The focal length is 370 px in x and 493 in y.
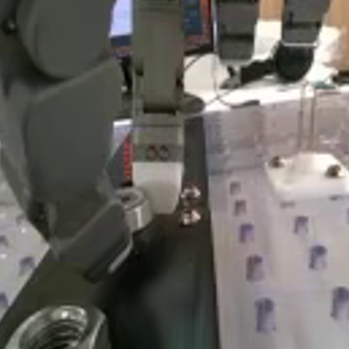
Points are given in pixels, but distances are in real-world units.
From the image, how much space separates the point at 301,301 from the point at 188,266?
39 mm

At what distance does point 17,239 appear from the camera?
0.20 m

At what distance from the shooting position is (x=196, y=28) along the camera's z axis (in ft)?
3.22

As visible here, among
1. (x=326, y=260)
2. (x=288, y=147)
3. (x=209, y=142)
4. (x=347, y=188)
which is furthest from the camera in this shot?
(x=209, y=142)

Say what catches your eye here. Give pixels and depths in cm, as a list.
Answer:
- strip (163, 347): 9.7 cm

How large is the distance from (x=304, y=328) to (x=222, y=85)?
1.00 m

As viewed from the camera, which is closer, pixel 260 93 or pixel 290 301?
pixel 290 301

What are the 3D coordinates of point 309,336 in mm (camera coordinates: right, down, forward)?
(39, 35, 103)

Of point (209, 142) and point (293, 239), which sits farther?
point (209, 142)

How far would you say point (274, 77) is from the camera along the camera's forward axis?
1.00m

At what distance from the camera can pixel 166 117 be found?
14.5 cm

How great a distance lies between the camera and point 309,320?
0.11 m

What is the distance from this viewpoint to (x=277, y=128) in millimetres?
306

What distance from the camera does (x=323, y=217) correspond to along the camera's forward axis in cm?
16.0

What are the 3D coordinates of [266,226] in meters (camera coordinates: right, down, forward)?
(0.041, 0.017, 0.162)

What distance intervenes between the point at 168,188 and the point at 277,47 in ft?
2.92

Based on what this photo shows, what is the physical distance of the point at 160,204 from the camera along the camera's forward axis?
0.473 feet

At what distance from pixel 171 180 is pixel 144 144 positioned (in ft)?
0.05
